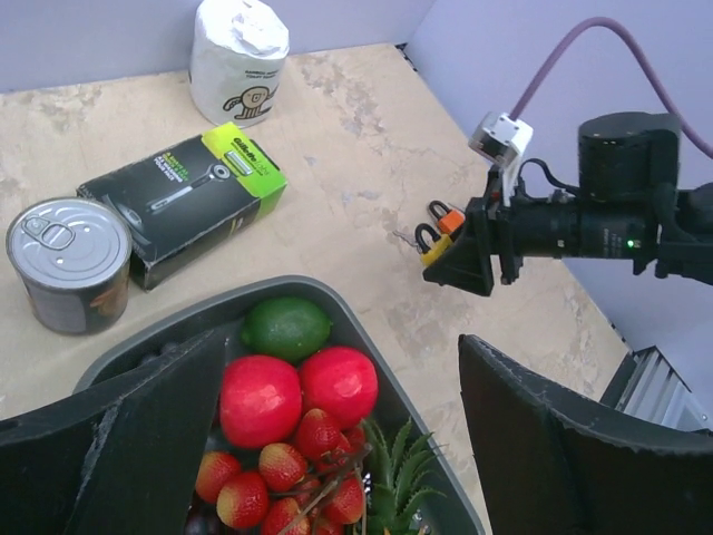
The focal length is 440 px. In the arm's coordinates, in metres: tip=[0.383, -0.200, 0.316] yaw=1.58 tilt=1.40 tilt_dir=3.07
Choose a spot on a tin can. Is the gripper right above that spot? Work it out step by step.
Tin can: pixel (67, 264)
Going straight down, the gripper lands at: (207, 456)
Offset right in the image ≈ -0.128 m
Offset up in the image ≈ 0.102 m
Image right, in the arm's axes = (cos(yaw), sin(yaw)) = (cos(1.58), sin(1.58)) = (-0.009, 1.000)
Image up, in the arm's axes = (-sin(yaw), cos(yaw)) = (-1.000, -0.009)
Move = offset right * image right + offset up * image up = -0.128 * (-0.009, 1.000) + 0.102 * (-1.000, -0.009) = (-0.101, -0.129) m
New position = tip + move = (0.383, -0.200) + (-0.101, -0.129) = (0.282, -0.329) m
Length of the move = sqrt((-0.101)^2 + (-0.129)^2) = 0.164 m
Lined up (within 0.02 m)? 0.164 >= 0.02, so no
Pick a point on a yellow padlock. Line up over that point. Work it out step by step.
Yellow padlock: pixel (437, 251)
Going straight down, the gripper lands at: (207, 456)
Offset right in the image ≈ 0.196 m
Offset up in the image ≈ 0.211 m
Image right, in the arm's axes = (cos(yaw), sin(yaw)) = (cos(1.58), sin(1.58)) = (-0.009, 1.000)
Image up, in the arm's axes = (-sin(yaw), cos(yaw)) = (-1.000, -0.009)
Move = offset right * image right + offset up * image up = 0.196 * (-0.009, 1.000) + 0.211 * (-1.000, -0.009) = (-0.213, 0.194) m
New position = tip + move = (0.383, -0.200) + (-0.213, 0.194) = (0.170, -0.006) m
Length of the move = sqrt((-0.213)^2 + 0.194^2) = 0.288 m
Lined up to begin with (within 0.02 m)? 0.288 >= 0.02, so no
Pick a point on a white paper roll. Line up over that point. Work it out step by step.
White paper roll: pixel (236, 58)
Going straight down, the gripper lands at: (207, 456)
Offset right in the image ≈ -0.054 m, ignoring height (the point only appears right of the landing spot because of the viewpoint)
Offset up in the image ≈ 0.379 m
Image right, in the arm's axes = (cos(yaw), sin(yaw)) = (cos(1.58), sin(1.58)) = (-0.009, 1.000)
Image up, in the arm's axes = (-sin(yaw), cos(yaw)) = (-1.000, -0.009)
Move = offset right * image right + offset up * image up = -0.054 * (-0.009, 1.000) + 0.379 * (-1.000, -0.009) = (-0.379, -0.057) m
New position = tip + move = (0.383, -0.200) + (-0.379, -0.057) = (0.004, -0.257) m
Length of the move = sqrt((-0.379)^2 + (-0.057)^2) = 0.383 m
Lined up to begin with (within 0.02 m)? 0.383 >= 0.02, so no
